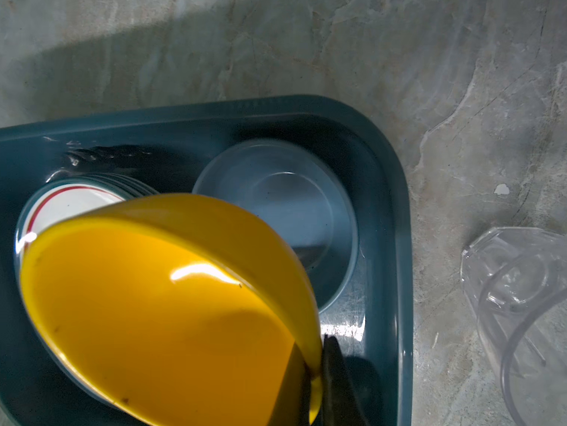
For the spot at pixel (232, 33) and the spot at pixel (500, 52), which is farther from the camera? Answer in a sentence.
I think the spot at pixel (232, 33).
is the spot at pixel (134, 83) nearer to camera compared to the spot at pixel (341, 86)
No
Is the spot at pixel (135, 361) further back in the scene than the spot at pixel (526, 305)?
No
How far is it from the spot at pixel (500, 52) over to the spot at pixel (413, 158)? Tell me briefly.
7.6 cm
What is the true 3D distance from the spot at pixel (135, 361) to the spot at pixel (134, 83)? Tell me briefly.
Approximately 20.4 cm.
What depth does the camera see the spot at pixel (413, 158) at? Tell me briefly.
Roughly 16.6 cm.
